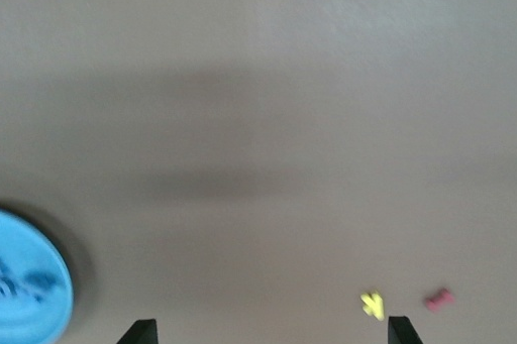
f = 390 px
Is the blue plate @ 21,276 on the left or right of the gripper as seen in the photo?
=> Left.
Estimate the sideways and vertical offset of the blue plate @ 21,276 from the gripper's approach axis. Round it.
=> Left by 31 cm, then down by 8 cm.
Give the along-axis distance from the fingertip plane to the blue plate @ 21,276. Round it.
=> 28 cm.
